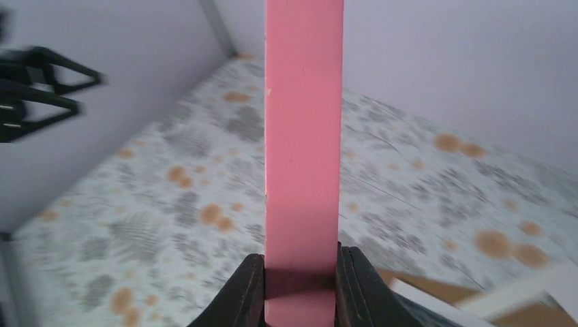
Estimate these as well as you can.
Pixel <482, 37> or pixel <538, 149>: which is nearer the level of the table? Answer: pixel <538, 149>
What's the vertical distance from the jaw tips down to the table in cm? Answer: 33.5
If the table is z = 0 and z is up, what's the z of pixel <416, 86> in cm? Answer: 6.5
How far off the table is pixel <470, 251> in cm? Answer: 0.0
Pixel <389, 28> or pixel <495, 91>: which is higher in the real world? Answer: pixel <389, 28>
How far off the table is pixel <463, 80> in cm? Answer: 10.6
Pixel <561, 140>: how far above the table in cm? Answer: 5.1
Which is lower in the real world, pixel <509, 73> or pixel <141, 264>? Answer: pixel <141, 264>
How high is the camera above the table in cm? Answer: 42.9
